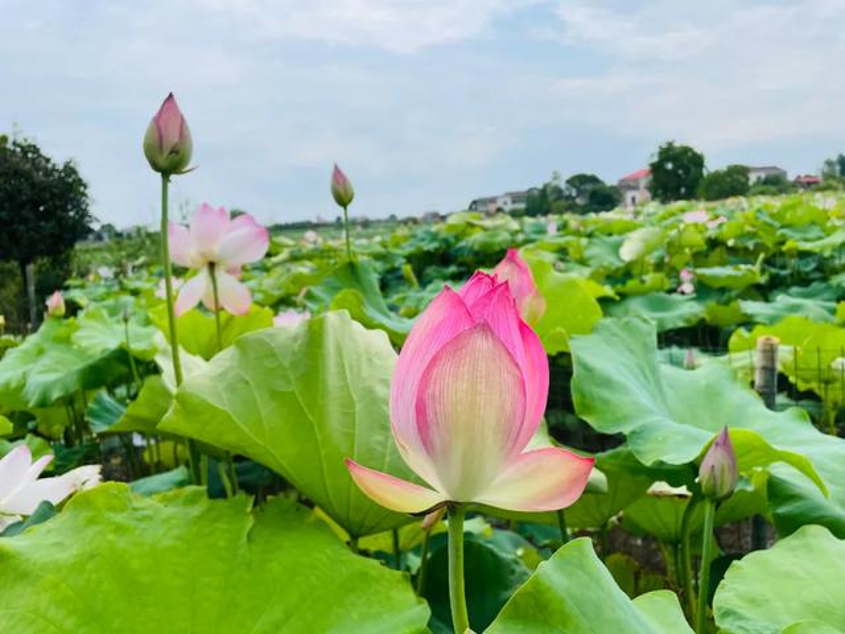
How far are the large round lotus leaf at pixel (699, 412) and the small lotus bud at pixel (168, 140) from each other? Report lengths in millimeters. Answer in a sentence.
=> The actual distance between the large round lotus leaf at pixel (699, 412) and the small lotus bud at pixel (168, 140) is close to 957 mm.
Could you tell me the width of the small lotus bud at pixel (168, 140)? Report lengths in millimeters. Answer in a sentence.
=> To grasp the small lotus bud at pixel (168, 140), the gripper must open about 62 mm.
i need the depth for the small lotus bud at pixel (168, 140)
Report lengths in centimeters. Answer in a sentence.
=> The depth of the small lotus bud at pixel (168, 140) is 182.6 cm.
